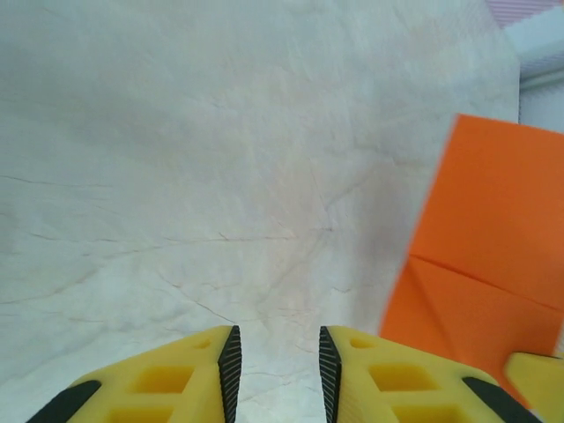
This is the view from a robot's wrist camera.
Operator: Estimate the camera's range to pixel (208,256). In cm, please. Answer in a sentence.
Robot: The camera is separated from pixel (208,256) by 20.1cm.
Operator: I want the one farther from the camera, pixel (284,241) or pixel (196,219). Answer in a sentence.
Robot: Of pixel (284,241) and pixel (196,219), the more distant from the viewpoint is pixel (284,241).
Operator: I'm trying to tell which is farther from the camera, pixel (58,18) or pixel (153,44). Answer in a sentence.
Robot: Between pixel (58,18) and pixel (153,44), the more distant from the lens is pixel (153,44).
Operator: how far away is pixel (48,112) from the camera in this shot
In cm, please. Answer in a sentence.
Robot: From where the picture was taken, pixel (48,112) is about 15.1cm away.
